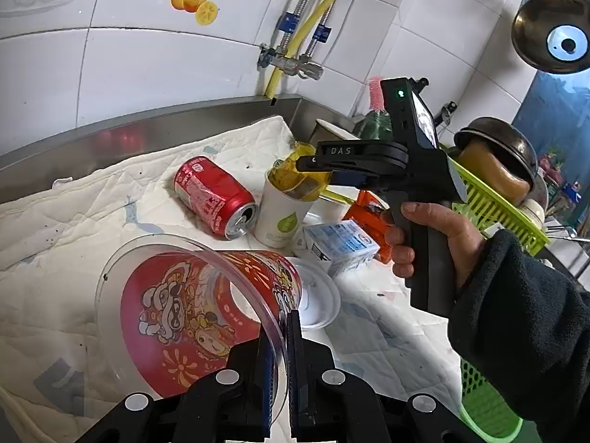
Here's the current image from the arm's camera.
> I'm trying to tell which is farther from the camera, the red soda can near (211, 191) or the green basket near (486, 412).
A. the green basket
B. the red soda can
A. the green basket
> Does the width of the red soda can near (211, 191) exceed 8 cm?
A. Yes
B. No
B. No
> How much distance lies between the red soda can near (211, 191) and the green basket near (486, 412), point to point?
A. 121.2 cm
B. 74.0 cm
B. 74.0 cm
